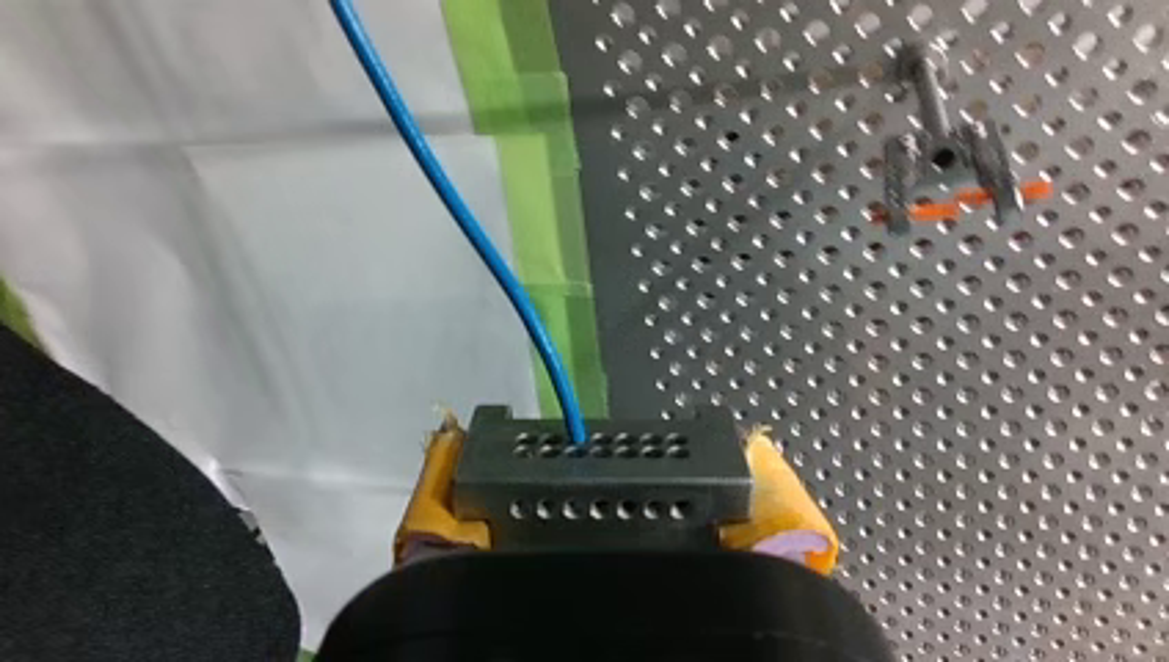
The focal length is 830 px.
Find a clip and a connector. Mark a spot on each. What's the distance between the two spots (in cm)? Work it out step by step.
Clip: at (949, 155), depth ≈ 24.6 cm
Connector: at (602, 470), depth ≈ 11.3 cm
Difference in the image plane ≈ 12.8 cm
Depth difference = 24.6 - 11.3 = 13.3 cm
Total distance = √(difference in the image plane² + depth difference²) = √(12.8² + 13.3²) = 18.5 cm
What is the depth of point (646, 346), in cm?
44.2
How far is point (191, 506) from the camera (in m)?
0.625
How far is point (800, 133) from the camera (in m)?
0.365
